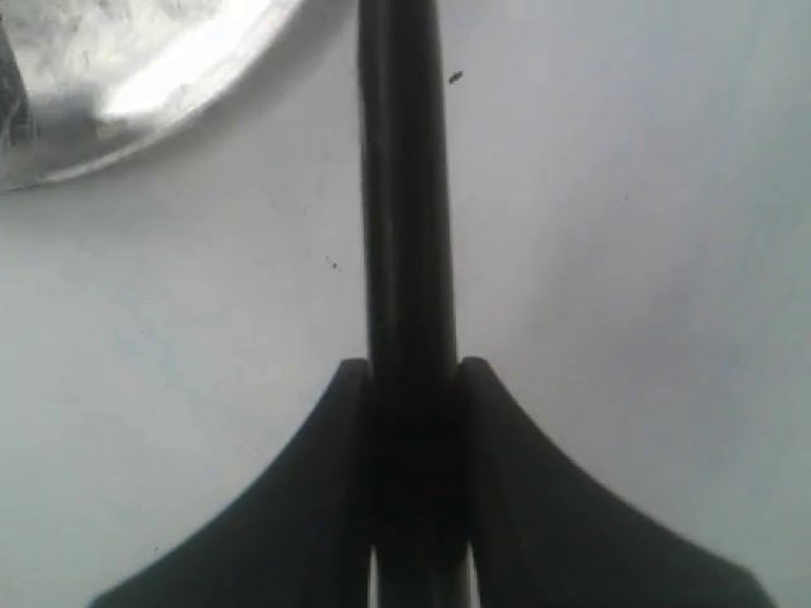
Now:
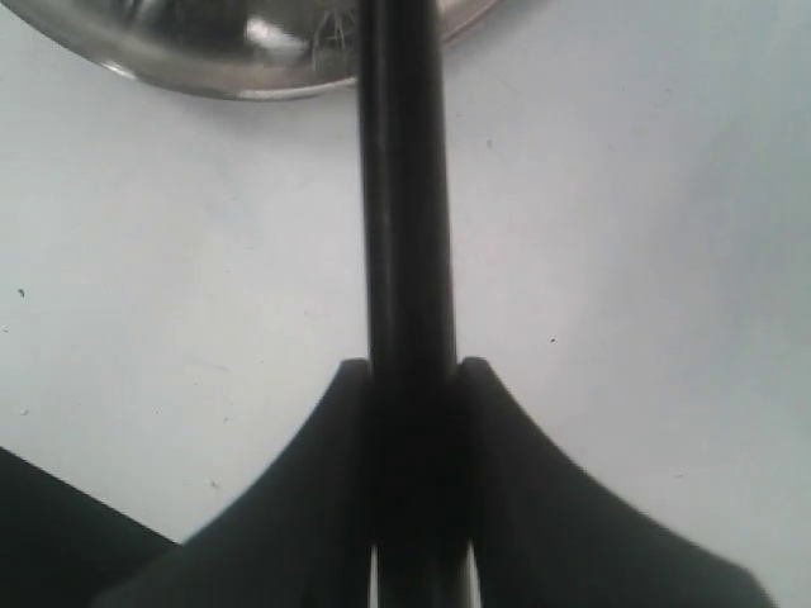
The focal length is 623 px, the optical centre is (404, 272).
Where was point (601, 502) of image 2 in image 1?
on the gripper
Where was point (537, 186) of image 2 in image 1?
[485, 297]
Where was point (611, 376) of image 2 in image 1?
hidden
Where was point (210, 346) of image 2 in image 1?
[115, 492]
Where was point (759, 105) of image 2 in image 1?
[727, 201]
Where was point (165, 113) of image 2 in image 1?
[44, 229]
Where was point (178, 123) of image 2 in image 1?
[60, 240]
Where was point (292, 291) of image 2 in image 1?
[208, 425]
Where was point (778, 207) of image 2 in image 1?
[754, 311]
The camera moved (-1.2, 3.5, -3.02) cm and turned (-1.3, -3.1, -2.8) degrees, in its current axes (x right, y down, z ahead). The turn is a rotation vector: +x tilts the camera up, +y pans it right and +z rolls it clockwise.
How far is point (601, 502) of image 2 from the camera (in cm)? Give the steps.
Same point in image 1: it moves with the camera, so can't triangulate
Depth: about 7.1 cm
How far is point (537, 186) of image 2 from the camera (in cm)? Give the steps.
Same point in image 1: (485, 297)
Lens distortion: small
Corrected for the turn = (485, 297) rotated by (1.3, 3.1, 2.8) degrees = (518, 288)
Parallax in y = 288 - 186 = 102 px
Pixels from centre = 288 - 272 = 16 px
Depth = (focal length * move down - pixels from centre * move ahead) / parallax = (623 * 3.5 - 16 * (-3.02)) / 102 = (2180.5 - (-48.32)) / 102 = 2228.82 / 102 = 21.9 cm
